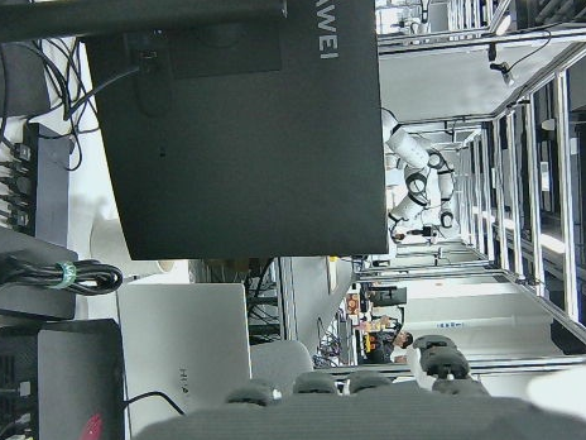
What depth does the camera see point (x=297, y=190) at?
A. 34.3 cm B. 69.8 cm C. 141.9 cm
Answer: B. 69.8 cm
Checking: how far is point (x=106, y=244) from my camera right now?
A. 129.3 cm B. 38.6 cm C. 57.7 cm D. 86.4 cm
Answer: D. 86.4 cm
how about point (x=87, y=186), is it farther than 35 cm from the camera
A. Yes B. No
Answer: A. Yes
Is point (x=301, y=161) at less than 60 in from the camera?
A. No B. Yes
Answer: B. Yes
